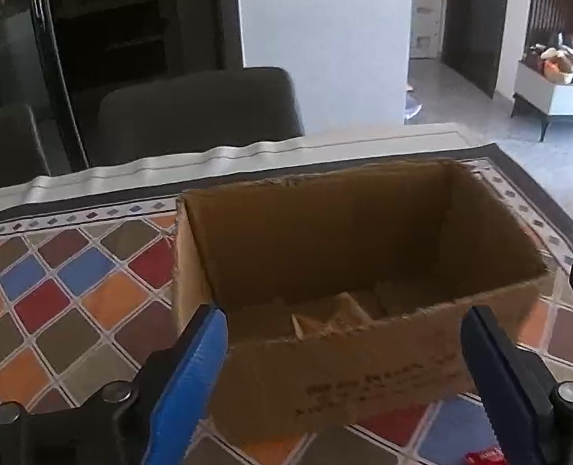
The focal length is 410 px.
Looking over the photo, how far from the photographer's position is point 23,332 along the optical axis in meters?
0.403

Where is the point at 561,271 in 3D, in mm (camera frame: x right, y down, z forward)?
(318, 52, 404)

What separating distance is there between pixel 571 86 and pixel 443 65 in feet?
5.030

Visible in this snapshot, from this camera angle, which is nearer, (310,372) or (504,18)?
(310,372)

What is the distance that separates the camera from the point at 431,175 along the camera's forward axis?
1.083ft

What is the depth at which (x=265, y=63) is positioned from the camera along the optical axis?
1327 millimetres

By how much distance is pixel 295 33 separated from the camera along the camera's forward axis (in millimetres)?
1270

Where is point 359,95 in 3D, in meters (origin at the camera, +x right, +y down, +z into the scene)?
(0.263, -0.506, 1.446)

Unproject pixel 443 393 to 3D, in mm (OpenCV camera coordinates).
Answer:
(124, 134, 301)

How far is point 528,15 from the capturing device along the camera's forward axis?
6.313ft

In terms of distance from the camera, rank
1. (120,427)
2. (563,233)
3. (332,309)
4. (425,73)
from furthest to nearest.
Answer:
(425,73)
(563,233)
(332,309)
(120,427)

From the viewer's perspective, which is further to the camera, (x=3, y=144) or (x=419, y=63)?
(x=419, y=63)

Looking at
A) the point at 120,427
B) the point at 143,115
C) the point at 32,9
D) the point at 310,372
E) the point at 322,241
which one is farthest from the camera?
the point at 32,9

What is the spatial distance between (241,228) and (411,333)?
0.553ft

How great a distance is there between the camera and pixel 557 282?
0.393 m

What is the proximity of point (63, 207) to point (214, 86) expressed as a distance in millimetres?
328

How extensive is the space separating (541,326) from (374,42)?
1.234 meters

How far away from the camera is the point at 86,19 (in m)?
2.689

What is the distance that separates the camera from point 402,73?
1.405 m

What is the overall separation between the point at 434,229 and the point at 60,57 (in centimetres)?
153.3

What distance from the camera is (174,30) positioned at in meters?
1.450

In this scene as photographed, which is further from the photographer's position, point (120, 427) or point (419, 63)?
point (419, 63)

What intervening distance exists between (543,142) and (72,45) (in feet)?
11.573
